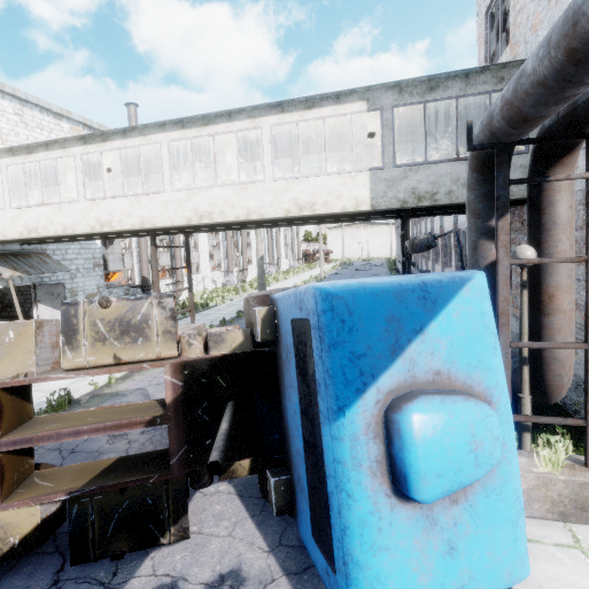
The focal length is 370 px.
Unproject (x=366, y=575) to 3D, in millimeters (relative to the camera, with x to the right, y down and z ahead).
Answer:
(562, 2207, 3050)

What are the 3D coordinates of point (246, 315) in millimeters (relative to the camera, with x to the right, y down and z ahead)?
(-748, 301, 5618)

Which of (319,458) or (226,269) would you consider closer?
(319,458)

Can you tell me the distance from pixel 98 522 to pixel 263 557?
2.03 m

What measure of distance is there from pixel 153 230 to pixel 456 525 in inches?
439

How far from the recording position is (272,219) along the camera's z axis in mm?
10774

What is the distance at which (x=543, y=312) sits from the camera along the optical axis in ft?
18.6

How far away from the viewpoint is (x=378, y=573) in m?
3.06

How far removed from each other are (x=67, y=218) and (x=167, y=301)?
9446mm

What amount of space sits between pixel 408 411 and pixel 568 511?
3.67 m

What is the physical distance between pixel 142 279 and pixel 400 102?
18.9 metres

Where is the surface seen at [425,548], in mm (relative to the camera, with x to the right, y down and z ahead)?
(1051, 2043, 3141)

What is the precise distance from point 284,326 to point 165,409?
2.02 m

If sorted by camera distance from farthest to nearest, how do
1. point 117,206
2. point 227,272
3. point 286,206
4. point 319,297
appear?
point 227,272
point 117,206
point 286,206
point 319,297

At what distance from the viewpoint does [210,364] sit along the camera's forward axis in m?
4.89

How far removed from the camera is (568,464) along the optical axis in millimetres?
5106

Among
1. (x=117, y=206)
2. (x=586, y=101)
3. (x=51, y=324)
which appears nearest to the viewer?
(x=586, y=101)

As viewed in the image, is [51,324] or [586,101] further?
[51,324]

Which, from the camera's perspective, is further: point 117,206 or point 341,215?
point 117,206

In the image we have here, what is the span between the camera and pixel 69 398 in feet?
30.0

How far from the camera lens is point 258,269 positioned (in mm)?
21748

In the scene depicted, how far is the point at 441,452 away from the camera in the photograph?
2.93m

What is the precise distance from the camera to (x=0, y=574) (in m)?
4.33
